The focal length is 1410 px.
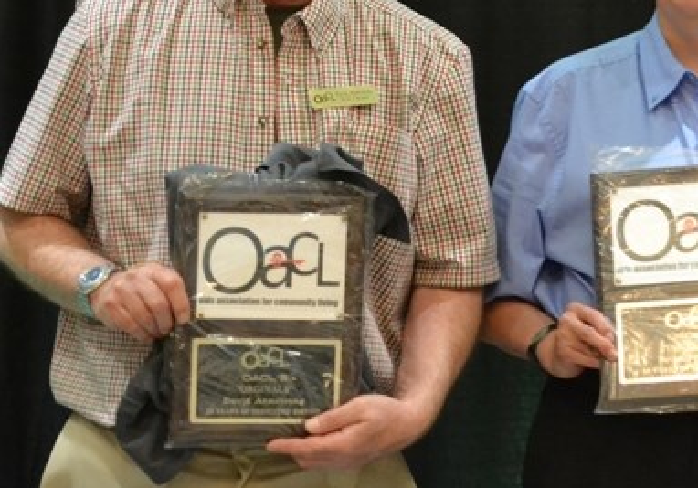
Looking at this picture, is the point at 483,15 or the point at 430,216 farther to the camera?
the point at 483,15

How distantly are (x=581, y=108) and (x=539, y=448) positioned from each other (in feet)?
1.83

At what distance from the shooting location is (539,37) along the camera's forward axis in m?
2.96

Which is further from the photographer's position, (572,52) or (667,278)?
(572,52)

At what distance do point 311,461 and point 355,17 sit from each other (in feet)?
2.33

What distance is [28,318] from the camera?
301 centimetres

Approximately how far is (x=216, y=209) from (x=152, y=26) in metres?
0.40

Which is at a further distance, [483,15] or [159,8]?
[483,15]

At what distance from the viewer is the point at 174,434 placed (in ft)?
6.43

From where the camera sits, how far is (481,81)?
2981mm

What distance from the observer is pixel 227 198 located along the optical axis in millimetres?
1926

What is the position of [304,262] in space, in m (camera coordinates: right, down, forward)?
(-0.06, 0.02, 1.94)

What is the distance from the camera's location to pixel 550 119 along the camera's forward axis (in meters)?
2.31

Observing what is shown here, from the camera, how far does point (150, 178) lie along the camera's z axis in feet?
6.97

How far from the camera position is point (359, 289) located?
1.97 m

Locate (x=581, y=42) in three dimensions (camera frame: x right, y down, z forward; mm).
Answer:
(496, -428, 2960)

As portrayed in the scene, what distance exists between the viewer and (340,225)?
76.7 inches

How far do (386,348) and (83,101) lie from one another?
0.60m

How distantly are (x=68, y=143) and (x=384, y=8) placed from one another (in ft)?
1.76

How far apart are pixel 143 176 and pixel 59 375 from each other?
0.35 m

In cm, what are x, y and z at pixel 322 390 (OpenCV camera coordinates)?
(-4, 20, 196)
